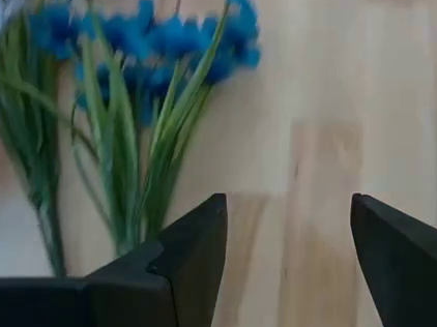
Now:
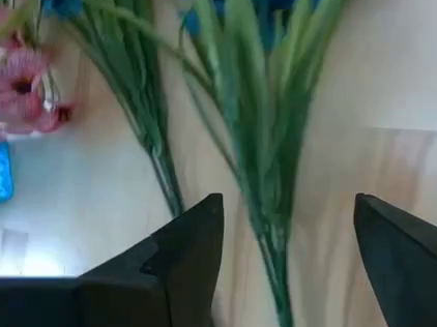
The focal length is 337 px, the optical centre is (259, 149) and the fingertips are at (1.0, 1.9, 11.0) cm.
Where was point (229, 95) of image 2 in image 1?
[106, 163]
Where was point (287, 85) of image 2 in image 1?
[154, 156]
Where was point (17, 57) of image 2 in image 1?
out of view
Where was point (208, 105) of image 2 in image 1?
[93, 172]
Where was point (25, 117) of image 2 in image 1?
out of view
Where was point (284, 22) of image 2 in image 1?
[159, 107]
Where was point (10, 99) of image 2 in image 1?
out of view
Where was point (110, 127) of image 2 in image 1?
[1, 186]
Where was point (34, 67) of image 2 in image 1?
out of view
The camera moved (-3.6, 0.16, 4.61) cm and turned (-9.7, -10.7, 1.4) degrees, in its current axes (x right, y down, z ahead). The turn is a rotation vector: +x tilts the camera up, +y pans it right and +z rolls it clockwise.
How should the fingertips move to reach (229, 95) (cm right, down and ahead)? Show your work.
Match in image 1: (106, 163)
Lens distortion: small
With the camera's turn undone = (106, 163) rotated by (9.7, 10.7, -1.4) degrees = (176, 109)
Disparity in x = 176 - 229 = -53 px
Pixels from centre = 176 - 259 = -83 px
Depth = (focal length * move right - pixels from centre * move ahead) / disparity = (337 * (-3.6) - (-83) * 4.61) / (-53) = (-1213.2 - (-382.63)) / (-53) = -830.57 / (-53) = 15.7 cm
Right of the camera = (x - centre x) * depth / focal length = (229 - 259) * 15.7 / 337 = -1.4 cm
Down from the camera = (y - centre y) * depth / focal length = (95 - 149) * 15.7 / 337 = -2.5 cm
Offset = (right, down, depth) - fingertips = (-1.4, -2.5, 15.7) - (1.0, 1.9, 11.0) = (-2.4, -4.4, 4.7) cm
Would closing now pinch that exact spot? no
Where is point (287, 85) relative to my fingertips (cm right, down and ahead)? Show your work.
Match in image 1: (154, 156)
Lens distortion: small
With the camera's turn undone = (154, 156) rotated by (9.7, 10.7, -1.4) degrees = (219, 101)
Disparity in x = 219 - 287 = -68 px
Pixels from centre = 219 - 259 = -40 px
Depth = (focal length * move right - pixels from centre * move ahead) / disparity = (337 * (-3.6) - (-40) * 4.61) / (-68) = (-1213.2 - (-184.4)) / (-68) = -1028.8 / (-68) = 15.1 cm
Right of the camera = (x - centre x) * depth / focal length = (287 - 259) * 15.1 / 337 = 1.3 cm
Down from the camera = (y - centre y) * depth / focal length = (85 - 149) * 15.1 / 337 = -2.9 cm
Offset = (right, down, depth) - fingertips = (1.3, -2.9, 15.1) - (1.0, 1.9, 11.0) = (0.3, -4.8, 4.1) cm
Would closing now pinch that exact spot? no
